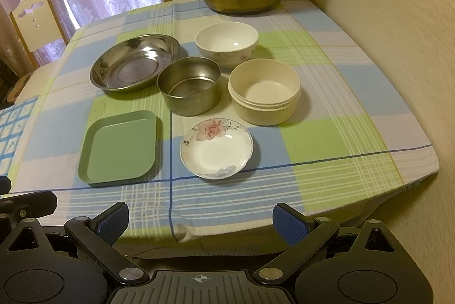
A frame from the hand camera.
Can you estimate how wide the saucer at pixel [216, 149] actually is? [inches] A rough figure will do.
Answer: 4 in.
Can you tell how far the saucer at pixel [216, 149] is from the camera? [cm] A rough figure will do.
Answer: 35 cm.
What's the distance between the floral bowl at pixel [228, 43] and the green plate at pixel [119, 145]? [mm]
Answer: 301 mm.
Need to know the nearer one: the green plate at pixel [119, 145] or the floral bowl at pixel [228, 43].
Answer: The green plate.
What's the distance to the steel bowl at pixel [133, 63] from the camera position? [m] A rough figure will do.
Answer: 0.53 m.
